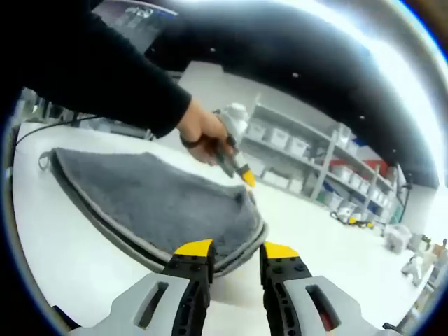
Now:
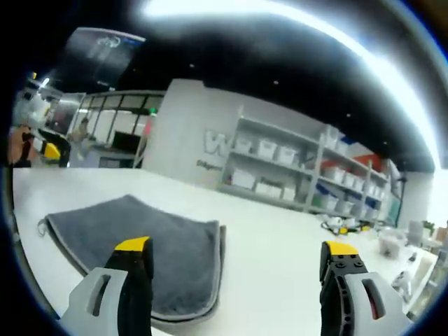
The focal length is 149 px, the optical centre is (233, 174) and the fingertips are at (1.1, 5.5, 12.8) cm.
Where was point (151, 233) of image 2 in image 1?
[174, 188]
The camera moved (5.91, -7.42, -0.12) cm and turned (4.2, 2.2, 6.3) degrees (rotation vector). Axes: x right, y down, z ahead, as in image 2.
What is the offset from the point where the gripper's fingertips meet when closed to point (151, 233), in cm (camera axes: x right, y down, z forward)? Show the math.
In image 1: (174, 188)
Lens distortion: too large to triangulate
Estimated depth ~ 28.2 cm
Right of the camera ~ -18.7 cm
Down from the camera ~ 13.4 cm
Offset = (right, down, depth) - fingertips = (-18.7, 13.4, 28.2) - (1.1, 5.5, 12.8) = (-19.8, 7.9, 15.4) cm
Between the fingers? no
